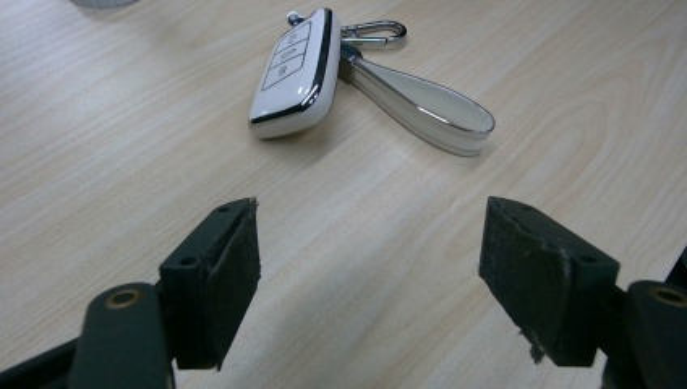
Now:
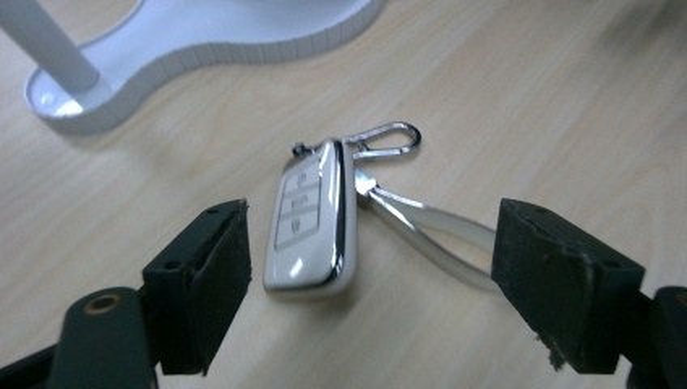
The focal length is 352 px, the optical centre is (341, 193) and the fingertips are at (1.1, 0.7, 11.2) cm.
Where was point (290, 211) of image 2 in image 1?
[280, 62]
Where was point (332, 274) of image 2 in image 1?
[309, 102]
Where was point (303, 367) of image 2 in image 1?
[275, 193]
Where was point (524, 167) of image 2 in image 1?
[498, 66]
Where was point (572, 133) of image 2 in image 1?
[547, 45]
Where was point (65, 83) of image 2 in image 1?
out of view
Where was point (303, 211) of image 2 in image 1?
[291, 58]
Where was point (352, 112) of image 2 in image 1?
[346, 12]
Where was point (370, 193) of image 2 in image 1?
[354, 60]
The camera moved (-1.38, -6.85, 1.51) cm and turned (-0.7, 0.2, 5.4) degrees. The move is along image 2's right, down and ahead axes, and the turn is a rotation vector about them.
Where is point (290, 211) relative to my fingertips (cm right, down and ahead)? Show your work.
Same point in image 1: (280, 62)
Lens distortion: small
Corrected for the turn = (280, 62) rotated by (0.7, -0.2, -5.4) degrees = (266, 63)
Shift in y = 63 - 211 = -148 px
Pixels from centre = 63 - 193 = -130 px
Depth = (focal length × move down - pixels from centre × move ahead) / shift = (352 × (-6.85) - (-130) × 1.51) / (-148) = (-2411.2 - (-196.3)) / (-148) = -2214.9 / (-148) = 15.0 cm
Right of the camera = (x - centre x) × depth / focal length = (290 - 341) × 15.0 / 352 = -2.2 cm
Down from the camera = (y - centre y) × depth / focal length = (211 - 193) × 15.0 / 352 = 0.8 cm
Offset = (right, down, depth) - fingertips = (-2.2, 0.8, 15.0) - (1.1, 0.7, 11.2) = (-3.3, 0.1, 3.8) cm
Between the fingers? no
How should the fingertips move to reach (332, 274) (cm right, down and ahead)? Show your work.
Same point in image 1: (309, 102)
Lens distortion: small
Corrected for the turn = (309, 102) rotated by (0.7, -0.2, -5.4) degrees = (299, 101)
Shift in y = 101 - 274 = -173 px
Pixels from centre = 101 - 193 = -92 px
Depth = (focal length × move down - pixels from centre × move ahead) / shift = (352 × (-6.85) - (-92) × 1.51) / (-173) = (-2411.2 - (-138.92)) / (-173) = -2272.28 / (-173) = 13.1 cm
Right of the camera = (x - centre x) × depth / focal length = (332 - 341) × 13.1 / 352 = -0.3 cm
Down from the camera = (y - centre y) × depth / focal length = (274 - 193) × 13.1 / 352 = 3.0 cm
Offset = (right, down, depth) - fingertips = (-0.3, 3.0, 13.1) - (1.1, 0.7, 11.2) = (-1.4, 2.3, 1.9) cm
Between the fingers? no
